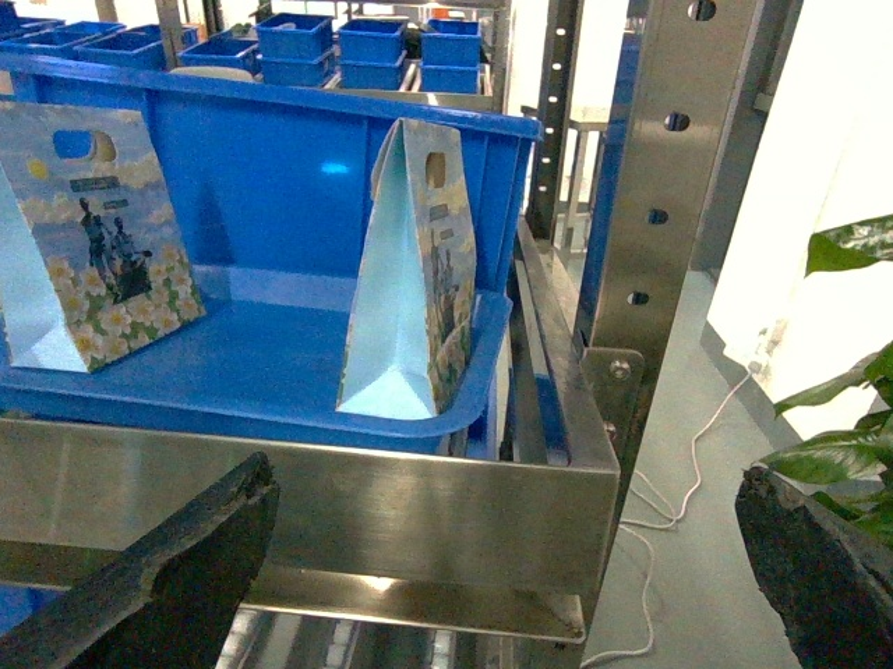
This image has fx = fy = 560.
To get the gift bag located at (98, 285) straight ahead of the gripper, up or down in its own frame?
down

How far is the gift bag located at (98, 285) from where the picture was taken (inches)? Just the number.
13.6

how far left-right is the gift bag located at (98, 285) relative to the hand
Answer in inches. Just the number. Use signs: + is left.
9.3

